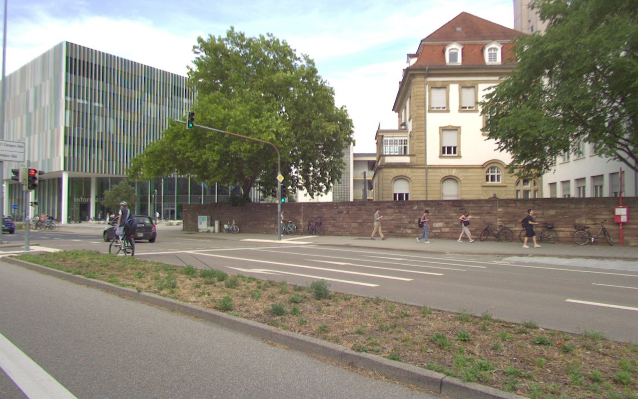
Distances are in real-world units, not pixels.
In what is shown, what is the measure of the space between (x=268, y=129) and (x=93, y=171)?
5382cm

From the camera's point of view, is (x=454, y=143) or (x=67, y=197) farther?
(x=67, y=197)

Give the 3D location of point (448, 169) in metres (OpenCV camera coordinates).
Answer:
(12.41, -2.78, 39.53)

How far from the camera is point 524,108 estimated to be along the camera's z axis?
18538mm

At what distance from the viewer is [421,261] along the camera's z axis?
14.6 metres

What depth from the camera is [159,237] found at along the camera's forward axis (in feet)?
71.8

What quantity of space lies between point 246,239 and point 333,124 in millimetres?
10609

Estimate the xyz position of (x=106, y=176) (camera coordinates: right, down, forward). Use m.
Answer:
(-35.88, -3.80, 71.20)

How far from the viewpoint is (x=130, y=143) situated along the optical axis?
74.3 metres

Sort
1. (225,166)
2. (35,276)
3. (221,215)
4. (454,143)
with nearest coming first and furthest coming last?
(35,276), (225,166), (221,215), (454,143)

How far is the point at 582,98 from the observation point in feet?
55.5

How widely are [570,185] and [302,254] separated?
27179 millimetres

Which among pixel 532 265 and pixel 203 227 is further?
pixel 203 227

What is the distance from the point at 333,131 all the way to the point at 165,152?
1230 cm

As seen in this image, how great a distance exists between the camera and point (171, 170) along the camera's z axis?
99.5 feet

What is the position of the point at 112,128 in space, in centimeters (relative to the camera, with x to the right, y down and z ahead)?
(-3526, -1176, 7209)

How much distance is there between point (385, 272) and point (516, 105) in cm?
1402

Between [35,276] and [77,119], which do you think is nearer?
[35,276]

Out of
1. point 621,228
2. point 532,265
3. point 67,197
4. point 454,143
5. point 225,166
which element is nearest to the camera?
point 532,265

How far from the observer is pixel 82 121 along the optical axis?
225ft

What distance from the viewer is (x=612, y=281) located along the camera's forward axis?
395 inches

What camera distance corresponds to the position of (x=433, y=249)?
18919 mm

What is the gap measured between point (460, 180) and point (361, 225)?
16937 mm
